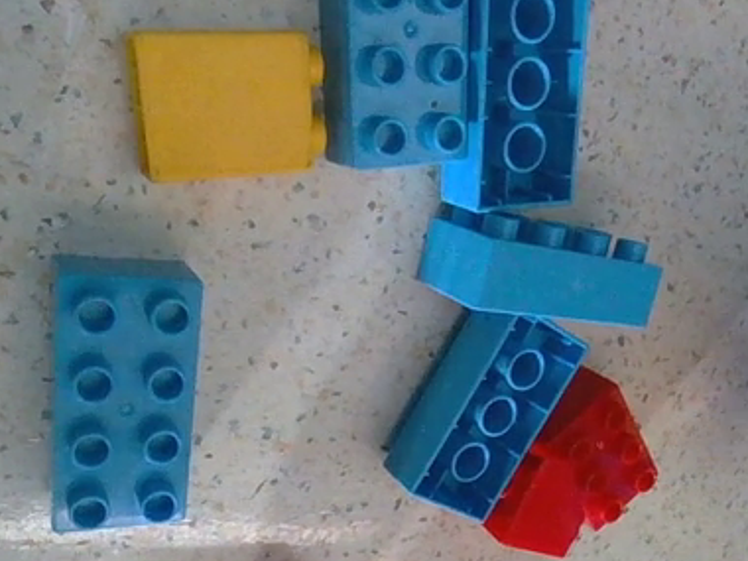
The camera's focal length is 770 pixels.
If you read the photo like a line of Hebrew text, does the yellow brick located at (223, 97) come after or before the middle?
after

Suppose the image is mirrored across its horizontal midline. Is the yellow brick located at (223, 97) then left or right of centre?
left

